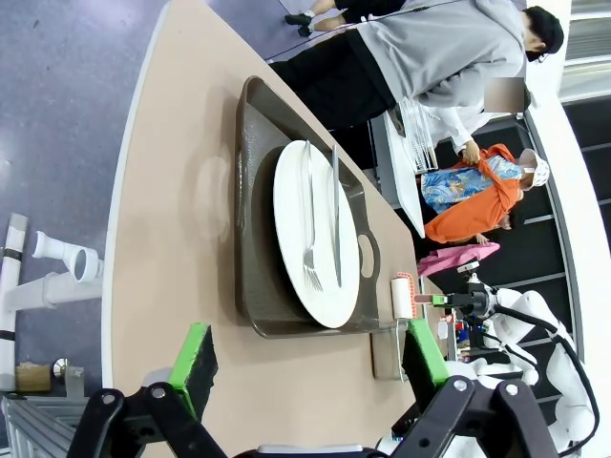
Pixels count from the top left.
> What depth does the camera see the spot at pixel (248, 126) at? Measure in centimetres. Reply in plain English.
The camera's distance to the spot at pixel (248, 126) comes out to 37.9 centimeters.
> how far away is the spot at pixel (107, 289) from the camera in this shot
Measure in centimetres. Reply in plain English.
From where the picture was taken, the spot at pixel (107, 289) is about 20.3 centimeters away.
> farther from camera: the spot at pixel (373, 302) than the spot at pixel (524, 263)?
no
> is the spot at pixel (467, 400) closer than 20 centimeters to the camera
yes
> Please report the distance between the lens and the spot at pixel (126, 412). Measure in centimetres. Reply in plain English.
The camera is separated from the spot at pixel (126, 412) by 8.4 centimeters.
